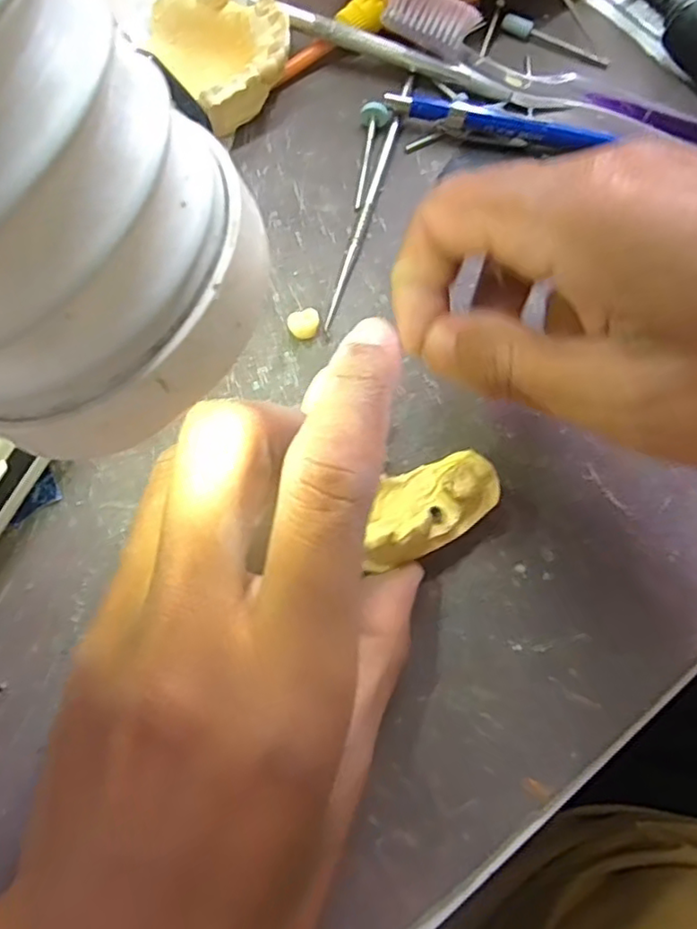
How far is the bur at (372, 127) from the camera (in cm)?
24.8
